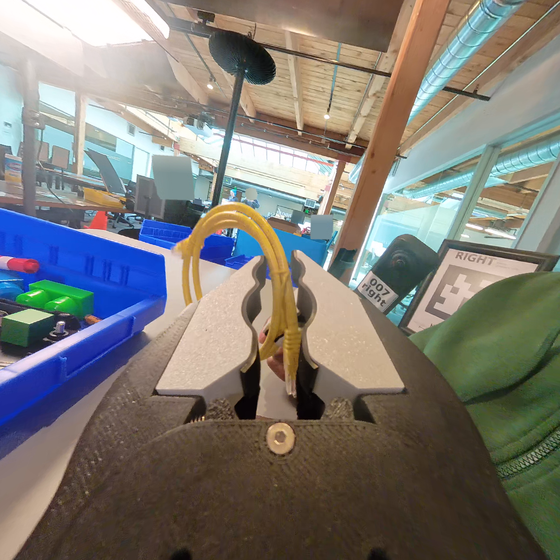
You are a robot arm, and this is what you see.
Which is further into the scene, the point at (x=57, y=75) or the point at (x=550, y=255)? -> the point at (x=57, y=75)
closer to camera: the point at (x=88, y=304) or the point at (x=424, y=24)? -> the point at (x=88, y=304)
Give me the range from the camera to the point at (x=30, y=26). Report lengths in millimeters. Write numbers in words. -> four hundred eighty-eight millimetres
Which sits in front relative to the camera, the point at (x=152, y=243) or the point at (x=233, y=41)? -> the point at (x=152, y=243)
